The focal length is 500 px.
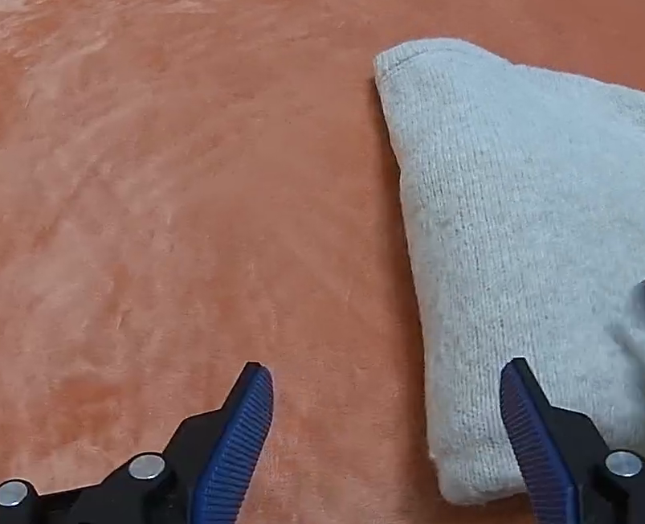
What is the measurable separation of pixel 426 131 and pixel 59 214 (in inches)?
8.18

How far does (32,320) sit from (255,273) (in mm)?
119

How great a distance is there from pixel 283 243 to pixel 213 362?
0.236 feet

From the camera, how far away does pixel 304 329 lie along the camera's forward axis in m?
0.234

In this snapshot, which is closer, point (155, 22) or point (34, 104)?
point (34, 104)

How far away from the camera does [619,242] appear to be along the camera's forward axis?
8.14 inches

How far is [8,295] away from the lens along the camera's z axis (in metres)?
0.223

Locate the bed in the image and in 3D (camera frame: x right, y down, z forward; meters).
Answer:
[143, 118], at (-0.116, -0.089, 0.292)

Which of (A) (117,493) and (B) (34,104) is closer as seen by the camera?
(A) (117,493)

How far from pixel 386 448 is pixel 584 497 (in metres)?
0.148

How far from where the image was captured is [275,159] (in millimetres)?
283

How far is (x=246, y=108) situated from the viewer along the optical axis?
0.989 ft

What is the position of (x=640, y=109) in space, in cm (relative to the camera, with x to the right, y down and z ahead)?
(20.6, -9.9, 26.5)

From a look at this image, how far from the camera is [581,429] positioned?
0.086m

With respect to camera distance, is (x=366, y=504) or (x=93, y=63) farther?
(x=93, y=63)

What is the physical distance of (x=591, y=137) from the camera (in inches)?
9.62

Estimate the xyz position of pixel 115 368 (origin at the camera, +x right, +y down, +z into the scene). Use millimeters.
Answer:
(-97, 50, 214)

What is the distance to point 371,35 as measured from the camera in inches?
14.07
